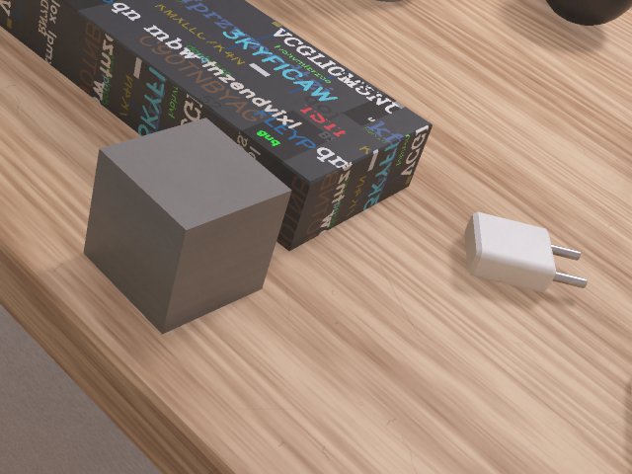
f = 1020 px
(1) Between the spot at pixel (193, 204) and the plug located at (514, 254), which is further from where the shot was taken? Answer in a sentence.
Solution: Between the plug located at (514, 254) and the spot at pixel (193, 204), the object deeper in the scene is the plug located at (514, 254).
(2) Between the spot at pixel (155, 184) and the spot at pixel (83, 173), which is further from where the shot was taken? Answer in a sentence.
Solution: Between the spot at pixel (83, 173) and the spot at pixel (155, 184), the object deeper in the scene is the spot at pixel (83, 173).
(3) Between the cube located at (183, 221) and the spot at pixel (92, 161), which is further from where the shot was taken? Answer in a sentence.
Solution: Between the spot at pixel (92, 161) and the cube located at (183, 221), the object deeper in the scene is the spot at pixel (92, 161).
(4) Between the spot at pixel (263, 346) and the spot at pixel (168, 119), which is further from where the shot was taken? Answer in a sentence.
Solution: Between the spot at pixel (168, 119) and the spot at pixel (263, 346), the object deeper in the scene is the spot at pixel (168, 119).
